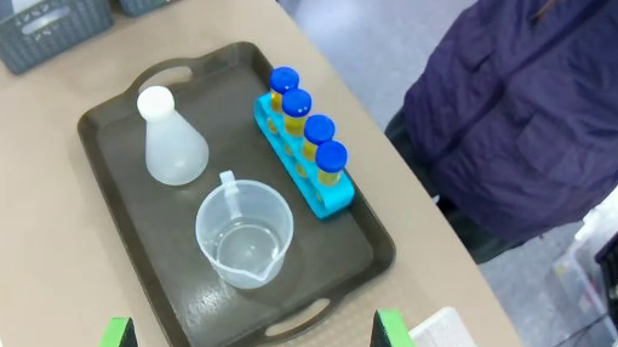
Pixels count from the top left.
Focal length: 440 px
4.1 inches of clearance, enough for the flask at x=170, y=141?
yes
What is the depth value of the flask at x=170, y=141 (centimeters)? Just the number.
49.6
